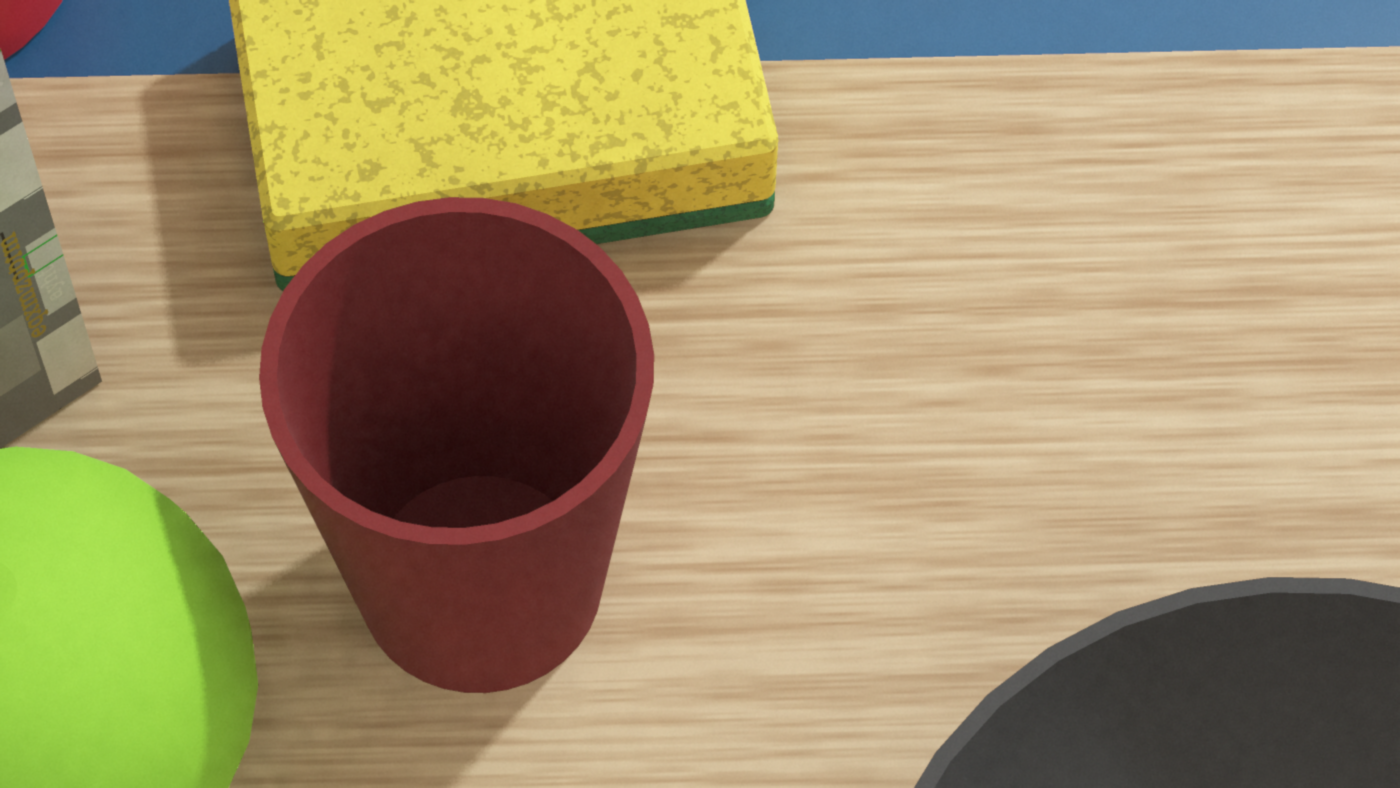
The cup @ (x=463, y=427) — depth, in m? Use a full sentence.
The camera is separated from the cup @ (x=463, y=427) by 0.64 meters.
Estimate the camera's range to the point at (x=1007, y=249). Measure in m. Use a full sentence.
The camera sees the point at (x=1007, y=249) at a depth of 0.68 meters.
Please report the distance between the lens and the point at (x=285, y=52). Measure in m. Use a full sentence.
The distance from the camera to the point at (x=285, y=52) is 0.67 meters.
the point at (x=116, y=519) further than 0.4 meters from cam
yes
